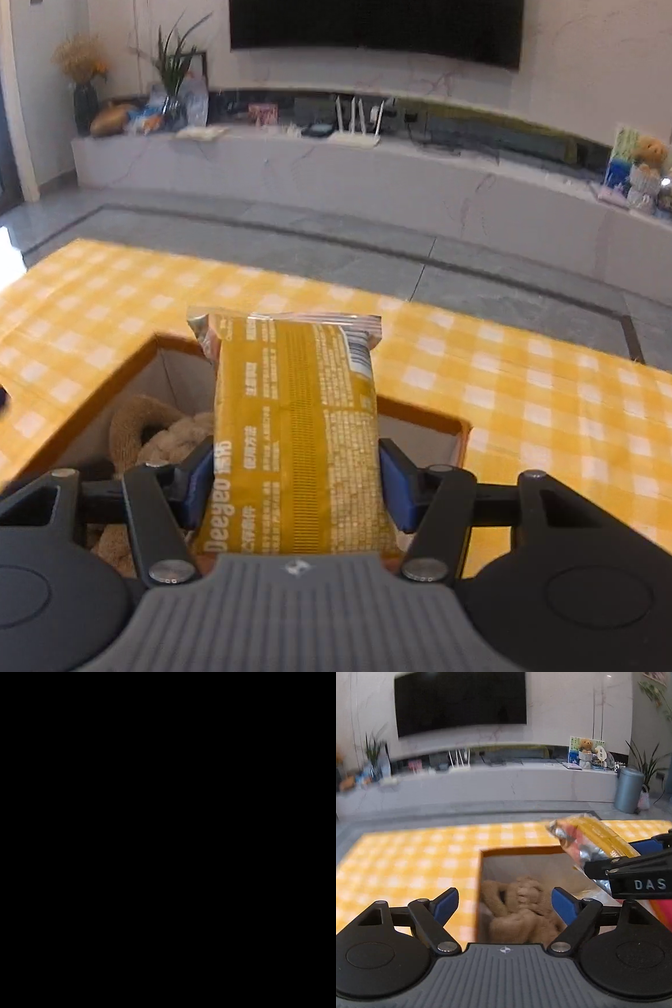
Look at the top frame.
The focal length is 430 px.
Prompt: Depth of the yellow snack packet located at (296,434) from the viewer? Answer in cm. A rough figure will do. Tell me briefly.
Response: It's 12 centimetres away.

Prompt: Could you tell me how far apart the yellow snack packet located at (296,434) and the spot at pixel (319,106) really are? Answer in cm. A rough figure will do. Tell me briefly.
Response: 190 centimetres or so.

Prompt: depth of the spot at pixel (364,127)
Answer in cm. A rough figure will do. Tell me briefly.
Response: The spot at pixel (364,127) sits about 165 centimetres away.

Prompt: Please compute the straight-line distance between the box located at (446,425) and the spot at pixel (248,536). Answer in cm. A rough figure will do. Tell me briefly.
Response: Around 16 centimetres.

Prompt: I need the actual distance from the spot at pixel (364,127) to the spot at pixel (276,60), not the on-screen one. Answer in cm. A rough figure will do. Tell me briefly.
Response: approx 53 centimetres

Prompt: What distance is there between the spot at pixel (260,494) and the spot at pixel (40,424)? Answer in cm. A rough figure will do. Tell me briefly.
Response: It comes to 35 centimetres.

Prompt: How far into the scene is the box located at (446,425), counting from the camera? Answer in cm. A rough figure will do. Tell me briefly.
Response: About 23 centimetres from the camera.

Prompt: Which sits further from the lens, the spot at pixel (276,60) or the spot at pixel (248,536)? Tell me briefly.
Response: I think the spot at pixel (276,60).

